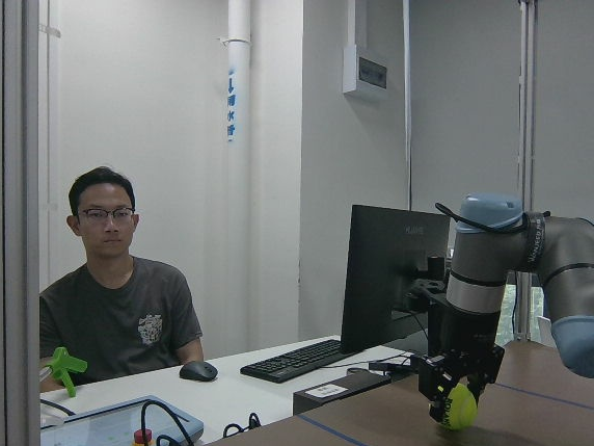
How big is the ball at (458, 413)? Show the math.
Physical span ≈ 6.2 cm
Endpoints: (455, 429), (466, 387)
Apparent span = √((466 − 455)² + (429 − 387)²) = 43 px
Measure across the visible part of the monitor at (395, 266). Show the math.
Physical span ≈ 31.3 cm
Endpoints: (389, 341), (401, 210)
Apparent span = √((401 − 389)² + (341 − 210)²) = 132 px
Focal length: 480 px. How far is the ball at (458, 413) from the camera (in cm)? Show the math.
Depth = focal length × physical span ÷ apparent span = 480 × 6.2 ÷ 43 = 69.2 cm
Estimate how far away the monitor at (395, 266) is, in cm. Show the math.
Depth = focal length × physical span ÷ apparent span = 480 × 31.3 ÷ 132 = 113.8 cm
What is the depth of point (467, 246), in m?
0.61
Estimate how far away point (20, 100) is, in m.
0.48
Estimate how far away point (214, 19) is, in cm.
259.3
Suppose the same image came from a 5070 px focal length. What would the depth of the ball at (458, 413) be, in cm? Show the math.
Depth = focal length × physical span ÷ apparent span = 5070 × 6.2 ÷ 43 = 731.0 cm
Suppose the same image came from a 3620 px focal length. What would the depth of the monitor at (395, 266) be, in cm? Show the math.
Depth = focal length × physical span ÷ apparent span = 3620 × 31.3 ÷ 132 = 858.4 cm
